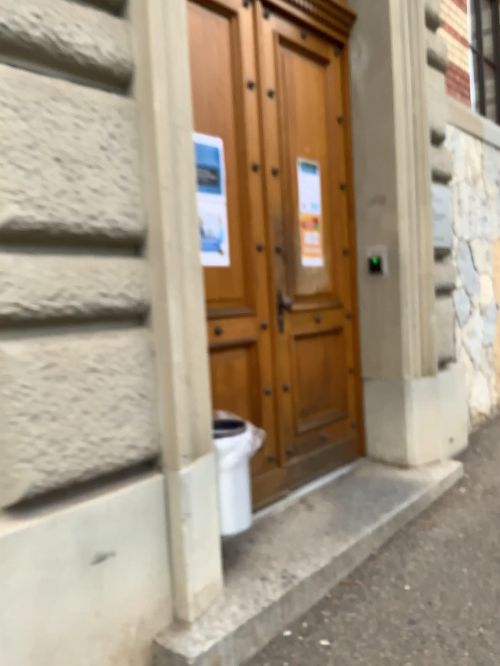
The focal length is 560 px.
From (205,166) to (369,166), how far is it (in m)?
1.27

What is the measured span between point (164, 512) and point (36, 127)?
50.6 inches

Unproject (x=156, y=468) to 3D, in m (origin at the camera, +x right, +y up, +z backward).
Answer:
(-0.32, -0.49, -1.93)

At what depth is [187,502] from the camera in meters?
2.00

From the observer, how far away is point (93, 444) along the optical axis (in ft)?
5.72

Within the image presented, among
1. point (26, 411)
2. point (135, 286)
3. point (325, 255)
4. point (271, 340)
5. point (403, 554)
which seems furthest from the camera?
point (325, 255)

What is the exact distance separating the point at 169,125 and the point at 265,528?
1.83m

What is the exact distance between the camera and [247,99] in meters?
2.88

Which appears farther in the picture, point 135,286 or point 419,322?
point 419,322

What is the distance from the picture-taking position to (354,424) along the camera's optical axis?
11.8 feet

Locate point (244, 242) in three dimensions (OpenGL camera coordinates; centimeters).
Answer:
(-2, 43, -286)

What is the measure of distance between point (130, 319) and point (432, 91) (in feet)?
9.89

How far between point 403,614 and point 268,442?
1077mm

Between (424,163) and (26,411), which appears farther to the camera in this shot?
(424,163)

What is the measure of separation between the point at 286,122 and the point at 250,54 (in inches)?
16.5

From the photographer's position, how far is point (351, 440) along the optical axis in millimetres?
3588

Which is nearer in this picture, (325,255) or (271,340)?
(271,340)

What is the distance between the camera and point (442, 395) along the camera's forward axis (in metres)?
3.76

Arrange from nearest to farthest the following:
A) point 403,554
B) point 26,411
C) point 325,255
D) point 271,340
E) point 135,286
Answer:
point 26,411 → point 135,286 → point 403,554 → point 271,340 → point 325,255

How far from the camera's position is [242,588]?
2158 millimetres

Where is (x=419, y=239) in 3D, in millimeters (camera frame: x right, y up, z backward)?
(1054, 534, -3482)

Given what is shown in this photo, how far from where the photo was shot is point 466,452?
3.94 m

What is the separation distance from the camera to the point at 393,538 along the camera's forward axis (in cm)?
281
